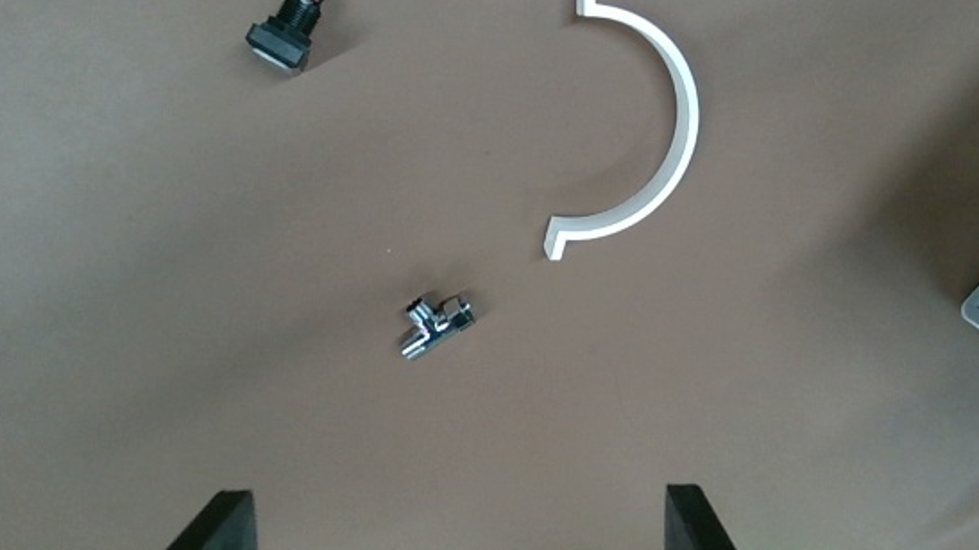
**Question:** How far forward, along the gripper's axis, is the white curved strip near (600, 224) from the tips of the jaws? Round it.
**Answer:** Roughly 0.34 metres.

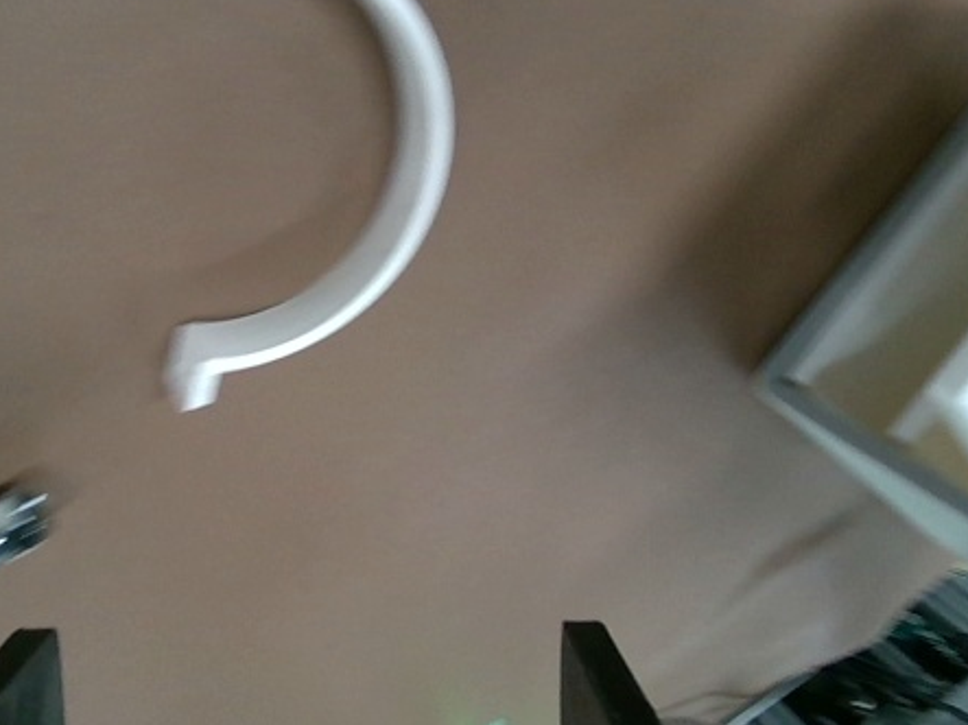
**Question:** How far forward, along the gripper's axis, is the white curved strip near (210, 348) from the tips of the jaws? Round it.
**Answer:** Roughly 0.17 metres.

